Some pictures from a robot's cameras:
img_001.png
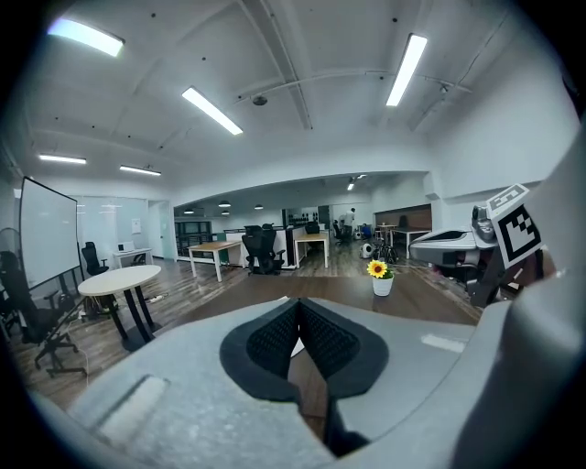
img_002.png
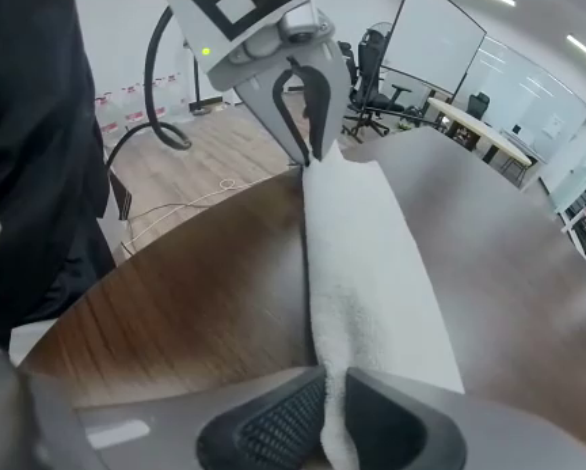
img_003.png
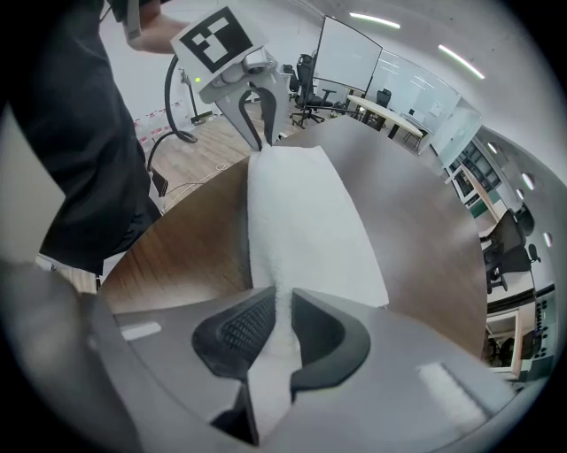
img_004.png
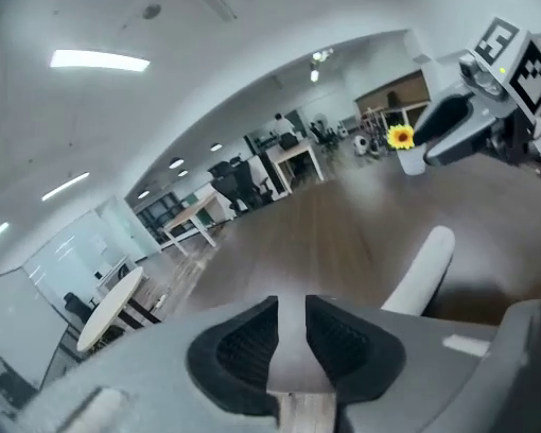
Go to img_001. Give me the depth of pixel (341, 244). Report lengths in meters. 5.72
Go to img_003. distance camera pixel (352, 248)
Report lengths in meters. 0.14
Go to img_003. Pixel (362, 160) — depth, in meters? 0.28
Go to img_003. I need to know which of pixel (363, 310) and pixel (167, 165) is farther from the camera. pixel (167, 165)
